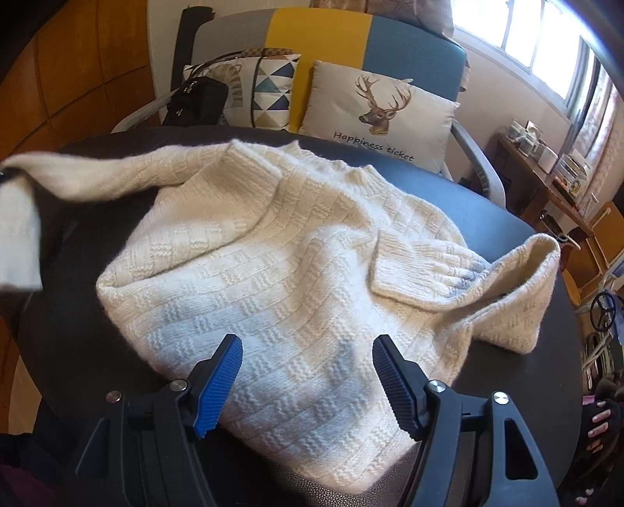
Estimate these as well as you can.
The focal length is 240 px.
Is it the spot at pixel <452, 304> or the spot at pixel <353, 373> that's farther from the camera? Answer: I think the spot at pixel <452, 304>.
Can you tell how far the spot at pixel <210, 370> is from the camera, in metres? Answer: It's 0.086 metres away.
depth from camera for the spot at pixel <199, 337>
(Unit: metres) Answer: Approximately 0.147 metres.
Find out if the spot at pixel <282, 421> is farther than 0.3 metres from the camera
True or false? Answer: False.
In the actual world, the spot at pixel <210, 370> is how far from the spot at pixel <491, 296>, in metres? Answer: Just about 0.260 metres.
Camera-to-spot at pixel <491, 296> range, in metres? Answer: 0.200 metres.
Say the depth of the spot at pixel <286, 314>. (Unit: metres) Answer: 0.180 metres.
